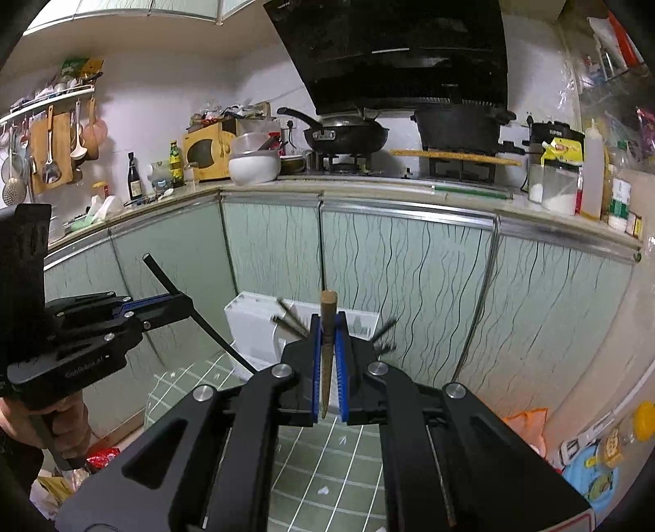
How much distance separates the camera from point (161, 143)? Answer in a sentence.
Point (161, 143) sits about 41.2 in away.
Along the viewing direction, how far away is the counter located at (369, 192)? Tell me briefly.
Somewhere near 23.0 in.
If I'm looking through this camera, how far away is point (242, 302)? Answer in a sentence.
The depth is 15.9 in.
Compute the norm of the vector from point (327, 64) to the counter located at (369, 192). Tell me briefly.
Roughly 28.9 in in a straight line.
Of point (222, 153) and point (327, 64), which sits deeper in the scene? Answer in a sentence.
It's point (222, 153).
